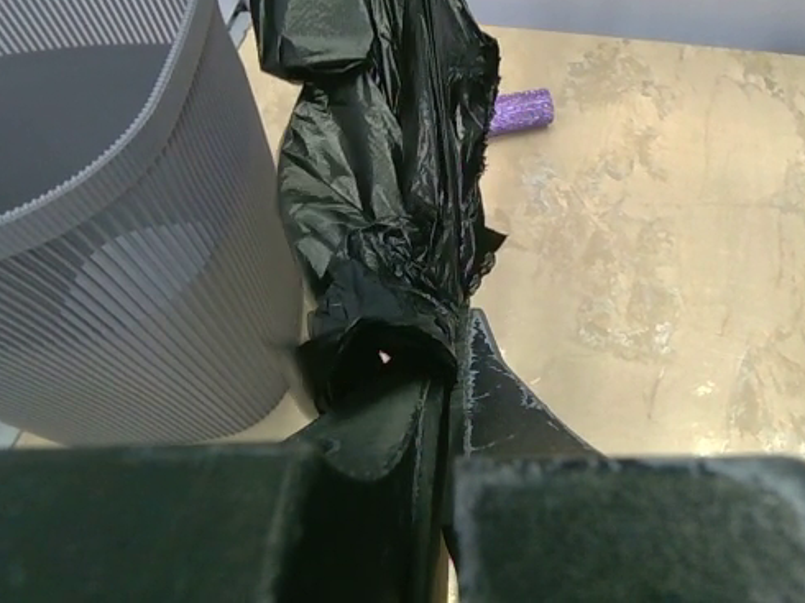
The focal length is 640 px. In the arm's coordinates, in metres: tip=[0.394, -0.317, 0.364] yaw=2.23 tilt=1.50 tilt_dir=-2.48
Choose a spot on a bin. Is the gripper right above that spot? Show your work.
Bin: at (128, 289)
Spot straight below the gripper: (456, 319)
Offset right in the picture ≈ -0.163 m
Offset up in the picture ≈ 0.082 m
Picture right, in the arm's axes = (cos(yaw), sin(yaw)) = (cos(2.23), sin(2.23)) = (-0.612, 0.790)
Picture up, in the arm's axes = (-sin(yaw), cos(yaw)) = (-0.790, -0.612)
Move = offset right × picture right + offset up × picture up = -0.163 × (-0.612, 0.790) + 0.082 × (-0.790, -0.612) = (0.035, -0.179) m
Goal = tip + move = (0.394, -0.317) + (0.035, -0.179) = (0.429, -0.496) m
Distance to move = √(0.035² + (-0.179)²) = 0.182 m
Lined up (within 0.02 m)? 0.182 ≥ 0.02, so no
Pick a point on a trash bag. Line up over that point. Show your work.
Trash bag: at (391, 59)
Spot straight below the gripper: (456, 319)
Offset right in the picture ≈ -0.015 m
Offset up in the picture ≈ 0.056 m
Picture right, in the arm's axes = (cos(yaw), sin(yaw)) = (cos(2.23), sin(2.23)) = (-0.612, 0.790)
Picture up, in the arm's axes = (-sin(yaw), cos(yaw)) = (-0.790, -0.612)
Move = offset right × picture right + offset up × picture up = -0.015 × (-0.612, 0.790) + 0.056 × (-0.790, -0.612) = (-0.035, -0.046) m
Goal = tip + move = (0.394, -0.317) + (-0.035, -0.046) = (0.359, -0.363) m
Distance to move = √((-0.035)² + (-0.046)²) = 0.058 m
Lined up before moving (within 0.02 m)? 0.058 ≥ 0.02, so no
